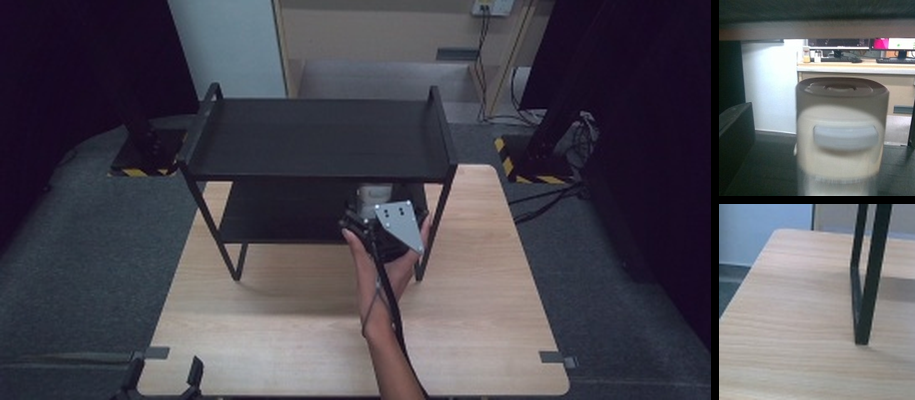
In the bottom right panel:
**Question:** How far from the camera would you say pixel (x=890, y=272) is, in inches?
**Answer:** Approximately 21 inches

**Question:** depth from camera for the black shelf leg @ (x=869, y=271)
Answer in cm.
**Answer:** Approximately 30 centimetres

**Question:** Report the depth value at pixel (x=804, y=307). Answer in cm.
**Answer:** Approximately 40 centimetres

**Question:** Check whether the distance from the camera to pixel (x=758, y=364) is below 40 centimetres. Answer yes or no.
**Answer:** Yes

